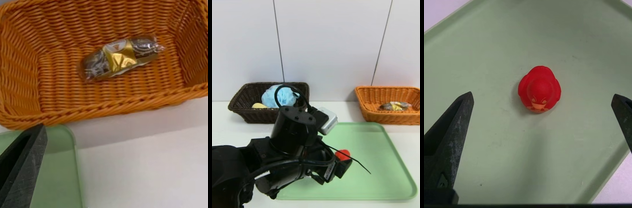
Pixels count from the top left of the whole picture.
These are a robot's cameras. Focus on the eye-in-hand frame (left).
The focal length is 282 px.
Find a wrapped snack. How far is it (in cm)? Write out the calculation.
Pixel: (120, 57)
Endpoints: (82, 69), (159, 44)
Span in pixels = √((159 − 82)² + (69 − 44)²) = 81 px
Real span ≈ 12.0 cm
Depth = focal length × real span ÷ span in pixels = 282 × 12.0 ÷ 81 = 41.8 cm
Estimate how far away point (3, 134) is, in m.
0.422
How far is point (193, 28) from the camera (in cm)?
40.6
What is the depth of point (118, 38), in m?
0.465
